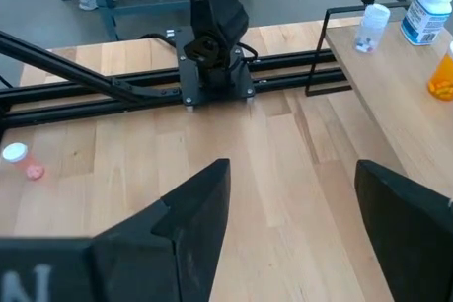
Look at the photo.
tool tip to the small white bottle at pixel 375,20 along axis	35 centimeters
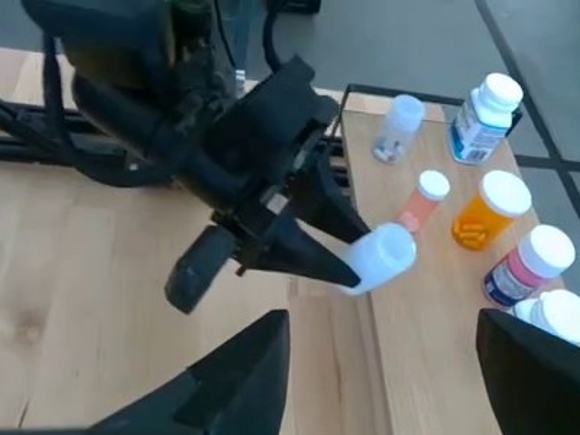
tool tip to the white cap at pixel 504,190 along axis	29 centimeters
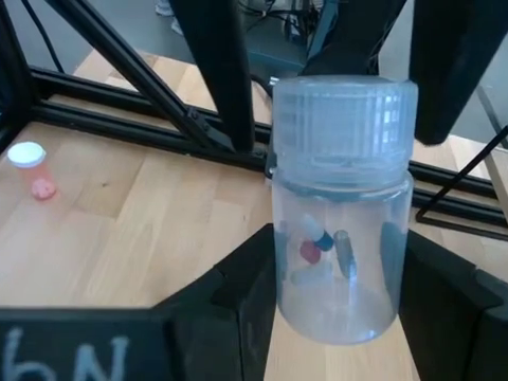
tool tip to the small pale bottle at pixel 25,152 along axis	21 centimeters
